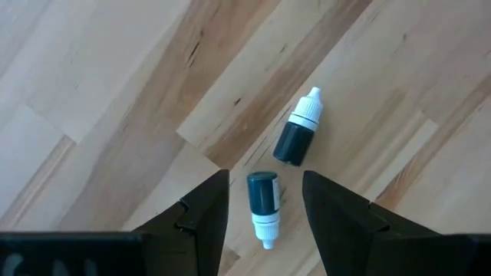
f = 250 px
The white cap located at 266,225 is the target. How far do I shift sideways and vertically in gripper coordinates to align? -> It's 0.1 inches to the right and 1.8 inches down.
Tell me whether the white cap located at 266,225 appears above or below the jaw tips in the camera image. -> In the camera image, the white cap located at 266,225 is below the jaw tips.
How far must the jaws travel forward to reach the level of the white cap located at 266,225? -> That'd be 1.2 inches.
